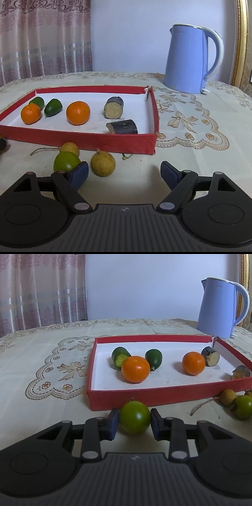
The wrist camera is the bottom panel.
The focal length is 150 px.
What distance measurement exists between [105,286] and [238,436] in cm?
131.3

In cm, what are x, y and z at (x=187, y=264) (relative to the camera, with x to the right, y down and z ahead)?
(42.6, -82.8, 78.9)

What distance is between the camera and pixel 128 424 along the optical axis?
136 mm

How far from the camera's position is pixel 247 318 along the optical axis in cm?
72.8

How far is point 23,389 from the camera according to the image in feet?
0.73

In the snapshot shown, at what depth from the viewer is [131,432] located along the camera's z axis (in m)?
0.14

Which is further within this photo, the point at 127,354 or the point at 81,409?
the point at 127,354

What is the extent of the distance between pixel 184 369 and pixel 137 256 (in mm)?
1099

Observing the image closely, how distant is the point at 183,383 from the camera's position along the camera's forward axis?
0.781 ft

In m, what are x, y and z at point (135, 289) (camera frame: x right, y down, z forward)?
(0.064, -0.705, 1.027)

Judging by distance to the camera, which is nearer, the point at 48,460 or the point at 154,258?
the point at 48,460

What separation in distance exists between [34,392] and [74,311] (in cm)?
117.8

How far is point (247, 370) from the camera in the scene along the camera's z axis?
0.21 meters

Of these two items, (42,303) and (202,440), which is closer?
(202,440)

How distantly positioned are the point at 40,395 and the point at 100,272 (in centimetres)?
121.5

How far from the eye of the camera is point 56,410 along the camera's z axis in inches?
7.45

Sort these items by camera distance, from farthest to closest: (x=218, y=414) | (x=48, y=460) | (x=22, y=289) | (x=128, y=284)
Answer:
(x=128, y=284) > (x=22, y=289) > (x=218, y=414) > (x=48, y=460)

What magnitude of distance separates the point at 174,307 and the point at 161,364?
967 millimetres

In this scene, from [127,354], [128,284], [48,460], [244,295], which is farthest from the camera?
[128,284]

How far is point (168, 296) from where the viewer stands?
0.98 m

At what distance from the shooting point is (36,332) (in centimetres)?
50.0

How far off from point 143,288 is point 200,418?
1.12 metres

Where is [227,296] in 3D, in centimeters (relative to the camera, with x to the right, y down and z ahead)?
(36.1, -30.0, 39.5)
